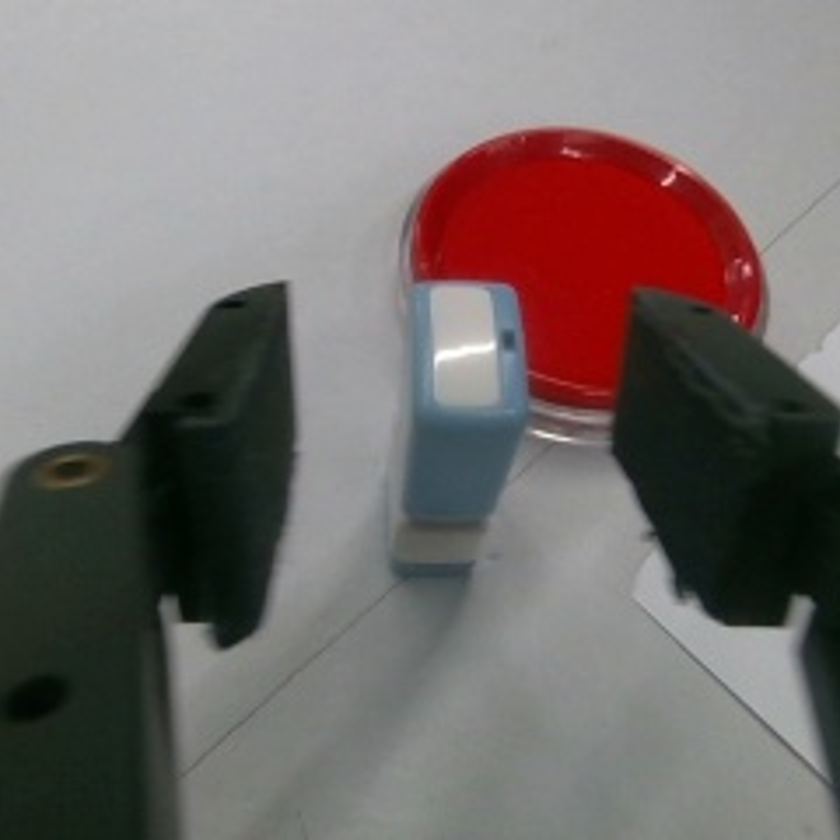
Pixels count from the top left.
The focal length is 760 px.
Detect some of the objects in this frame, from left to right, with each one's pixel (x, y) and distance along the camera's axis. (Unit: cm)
- light blue box: [467, 418]; 10.3 cm
- red petri dish: [575, 222]; 16.8 cm

